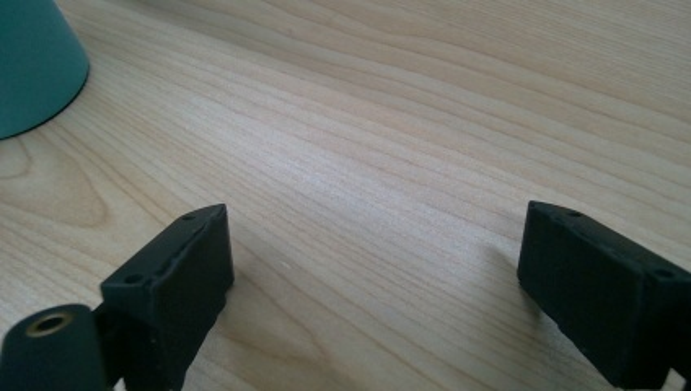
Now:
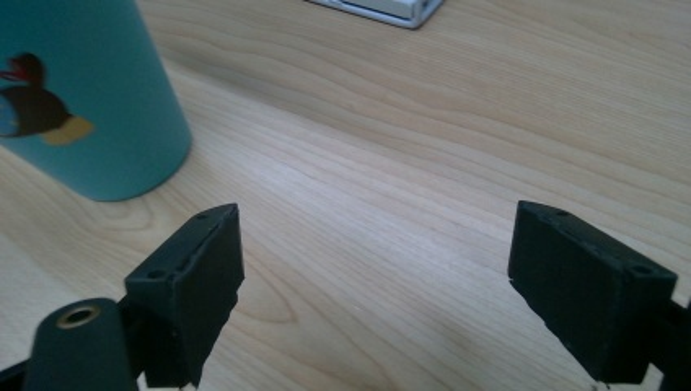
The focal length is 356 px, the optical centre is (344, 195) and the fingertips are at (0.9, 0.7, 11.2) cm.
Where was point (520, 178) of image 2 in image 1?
[486, 110]
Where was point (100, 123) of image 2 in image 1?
out of view
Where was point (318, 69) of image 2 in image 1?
out of view
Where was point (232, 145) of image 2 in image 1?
[140, 76]
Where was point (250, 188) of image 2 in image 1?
[160, 125]
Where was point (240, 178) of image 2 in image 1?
[148, 114]
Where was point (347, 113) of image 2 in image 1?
[285, 38]
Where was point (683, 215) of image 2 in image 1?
[664, 149]
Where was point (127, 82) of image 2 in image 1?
out of view
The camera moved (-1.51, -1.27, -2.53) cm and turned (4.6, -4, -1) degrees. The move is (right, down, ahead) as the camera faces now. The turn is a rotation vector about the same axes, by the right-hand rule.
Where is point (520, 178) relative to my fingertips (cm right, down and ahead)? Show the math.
Same point in image 1: (486, 110)
Lens distortion: small
Corrected for the turn = (486, 110) rotated by (-4.6, 4, 1) degrees = (514, 140)
Parallax in y = 140 - 178 = -38 px
Pixels from centre = 140 - 195 = -55 px
Depth = (focal length * move down - pixels from centre * move ahead) / parallax = (356 * (-1.27) - (-55) * (-2.53)) / (-38) = (-452.12 - 139.15) / (-38) = -591.27 / (-38) = 15.6 cm
Right of the camera = (x - centre x) * depth / focal length = (520 - 344) * 15.6 / 356 = 7.7 cm
Down from the camera = (y - centre y) * depth / focal length = (178 - 195) * 15.6 / 356 = -0.7 cm
Offset = (right, down, depth) - fingertips = (7.7, -0.7, 15.6) - (0.9, 0.7, 11.2) = (6.8, -1.4, 4.4) cm
Would closing now pinch that exact spot? no
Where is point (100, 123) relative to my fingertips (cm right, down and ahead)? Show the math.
Same point in image 1: out of view, so can't triangulate
Depth by eye ~ 12.5 cm
Right of the camera ~ -8.7 cm
Down from the camera ~ -2.6 cm
Offset = (right, down, depth) - fingertips = (-8.7, -2.6, 12.5) - (0.9, 0.7, 11.2) = (-9.6, -3.3, 1.3) cm
Would closing now pinch that exact spot? no
